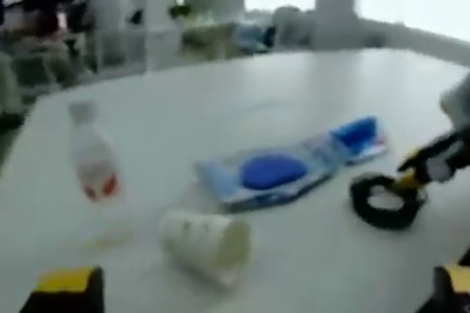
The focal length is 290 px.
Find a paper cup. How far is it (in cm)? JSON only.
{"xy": [206, 242], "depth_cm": 25.7}
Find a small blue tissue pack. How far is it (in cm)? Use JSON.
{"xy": [251, 178], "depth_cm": 42.5}
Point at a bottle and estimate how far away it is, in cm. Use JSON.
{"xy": [94, 161], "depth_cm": 27.4}
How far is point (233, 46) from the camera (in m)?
3.21
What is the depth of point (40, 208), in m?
0.35
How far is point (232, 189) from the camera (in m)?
0.40
